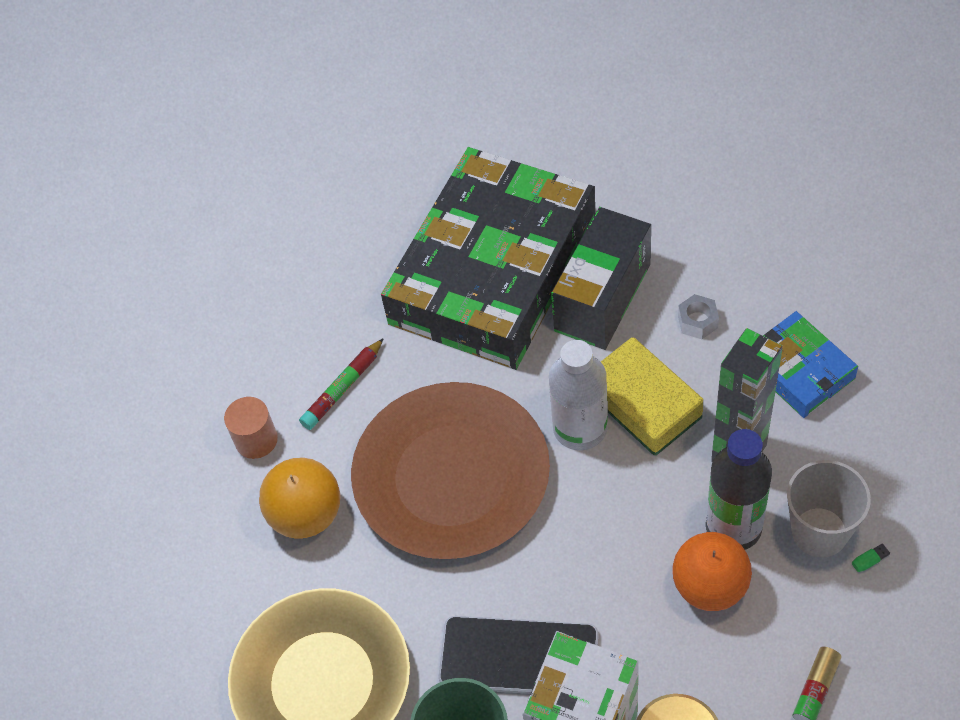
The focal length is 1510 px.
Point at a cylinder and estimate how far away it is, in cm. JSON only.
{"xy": [251, 427], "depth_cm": 151.5}
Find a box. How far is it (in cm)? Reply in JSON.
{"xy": [601, 277], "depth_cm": 154.7}
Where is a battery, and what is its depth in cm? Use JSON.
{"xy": [817, 684], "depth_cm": 135.8}
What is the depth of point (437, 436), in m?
1.545
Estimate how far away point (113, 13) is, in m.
1.913
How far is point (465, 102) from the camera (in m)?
1.786
